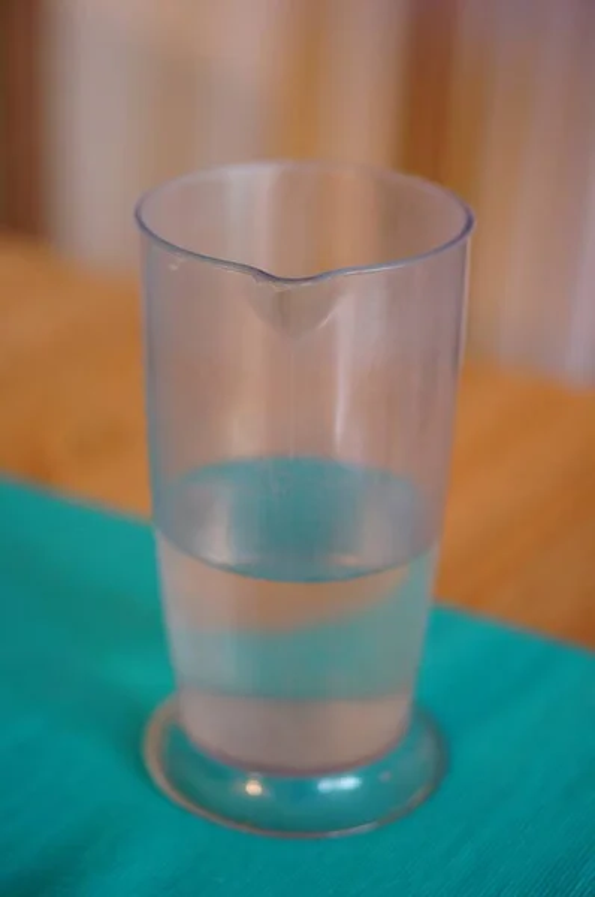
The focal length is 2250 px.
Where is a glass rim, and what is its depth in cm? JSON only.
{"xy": [305, 166], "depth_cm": 62.5}
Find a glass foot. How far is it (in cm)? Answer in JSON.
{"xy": [293, 791], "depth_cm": 61.6}
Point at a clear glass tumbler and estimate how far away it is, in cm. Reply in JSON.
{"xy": [298, 480], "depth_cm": 58.6}
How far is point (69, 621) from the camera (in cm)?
69.4
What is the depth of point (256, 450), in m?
0.588
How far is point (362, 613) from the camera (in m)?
0.596
